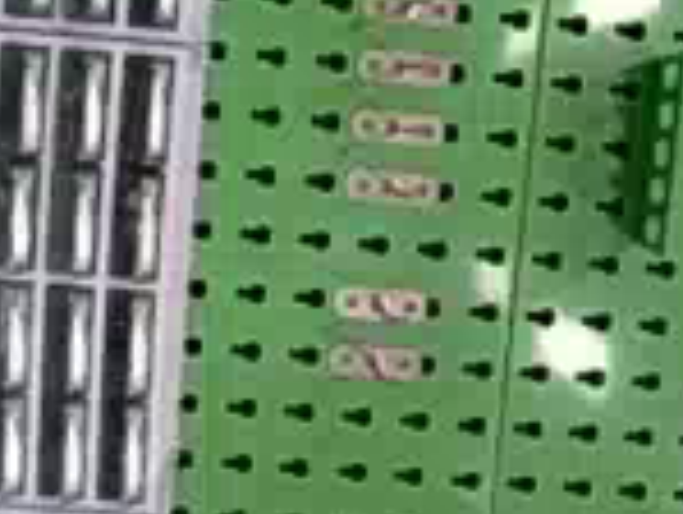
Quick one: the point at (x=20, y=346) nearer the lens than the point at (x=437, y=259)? yes
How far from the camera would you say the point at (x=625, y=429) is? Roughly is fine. approximately 0.87 m
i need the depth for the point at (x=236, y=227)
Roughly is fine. approximately 0.83 m
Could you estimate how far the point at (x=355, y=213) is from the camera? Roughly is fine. approximately 0.84 m
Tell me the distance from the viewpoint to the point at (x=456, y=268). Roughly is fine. approximately 0.85 m
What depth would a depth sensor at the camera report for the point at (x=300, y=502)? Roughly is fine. approximately 0.87 m
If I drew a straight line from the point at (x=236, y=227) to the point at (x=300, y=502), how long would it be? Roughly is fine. approximately 0.25 m
